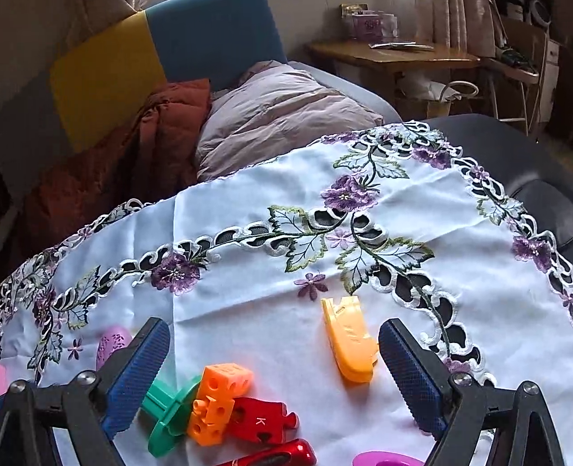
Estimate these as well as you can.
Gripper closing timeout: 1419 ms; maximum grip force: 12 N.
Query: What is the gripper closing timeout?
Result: 1419 ms
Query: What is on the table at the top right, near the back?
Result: A pinkish container
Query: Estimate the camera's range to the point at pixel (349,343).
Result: 17.7cm.
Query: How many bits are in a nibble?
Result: Four
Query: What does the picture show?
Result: Two gripper fingers reach over a white cloth with purple floral embroidery and cutwork, with small colourful plastic objects lying on it and cushions or bedding behind.
